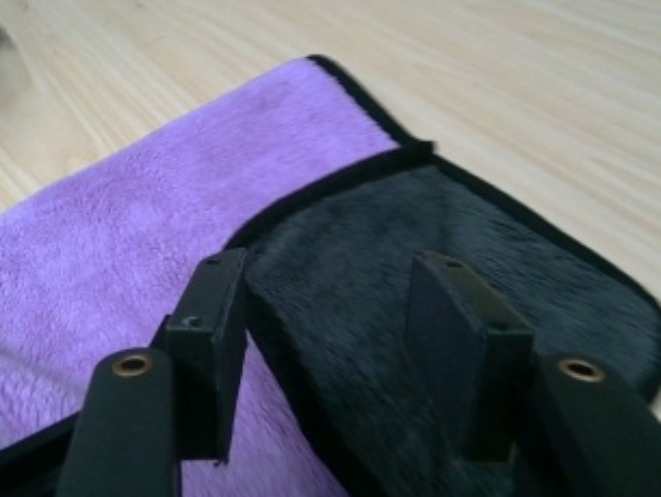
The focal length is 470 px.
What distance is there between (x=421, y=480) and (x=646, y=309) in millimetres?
97

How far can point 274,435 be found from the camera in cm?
13.5

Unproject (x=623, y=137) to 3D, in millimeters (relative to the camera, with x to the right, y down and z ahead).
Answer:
(130, -50, 226)

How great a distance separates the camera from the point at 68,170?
0.209 m

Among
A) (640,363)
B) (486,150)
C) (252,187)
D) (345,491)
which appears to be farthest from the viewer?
(486,150)

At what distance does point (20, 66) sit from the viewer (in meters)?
0.256

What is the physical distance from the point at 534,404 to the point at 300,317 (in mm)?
97

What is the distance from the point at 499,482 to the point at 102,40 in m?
0.298

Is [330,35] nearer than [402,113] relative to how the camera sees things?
No

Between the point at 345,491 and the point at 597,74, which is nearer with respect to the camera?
the point at 345,491

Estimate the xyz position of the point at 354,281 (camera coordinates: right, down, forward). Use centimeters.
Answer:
(0.8, 1.1, 16.7)

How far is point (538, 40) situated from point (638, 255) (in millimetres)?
144

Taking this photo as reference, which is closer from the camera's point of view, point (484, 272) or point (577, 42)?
point (484, 272)

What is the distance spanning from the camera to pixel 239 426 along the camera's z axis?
0.445 ft

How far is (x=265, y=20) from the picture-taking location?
0.933 feet

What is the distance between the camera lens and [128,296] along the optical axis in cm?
15.9

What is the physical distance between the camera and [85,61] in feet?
0.850

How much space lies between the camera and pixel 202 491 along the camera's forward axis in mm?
125

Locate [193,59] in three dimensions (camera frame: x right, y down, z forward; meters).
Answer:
(-0.078, -0.107, 0.260)

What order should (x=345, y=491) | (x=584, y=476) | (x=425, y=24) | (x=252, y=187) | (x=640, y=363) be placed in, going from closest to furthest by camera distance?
(x=584, y=476) → (x=345, y=491) → (x=640, y=363) → (x=252, y=187) → (x=425, y=24)

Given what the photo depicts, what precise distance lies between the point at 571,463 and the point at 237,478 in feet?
0.318

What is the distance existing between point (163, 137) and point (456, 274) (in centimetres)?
15.5

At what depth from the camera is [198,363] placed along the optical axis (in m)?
0.071
